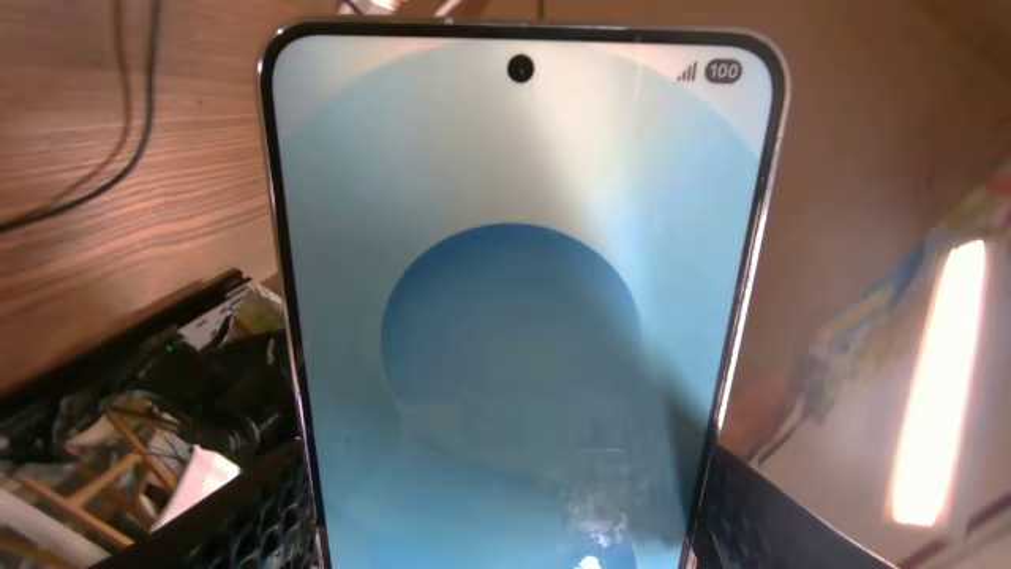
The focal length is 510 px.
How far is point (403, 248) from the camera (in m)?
0.08
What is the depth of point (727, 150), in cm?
7.1
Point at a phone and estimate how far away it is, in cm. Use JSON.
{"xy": [522, 166], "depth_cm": 7.3}
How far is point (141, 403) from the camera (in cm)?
47.3
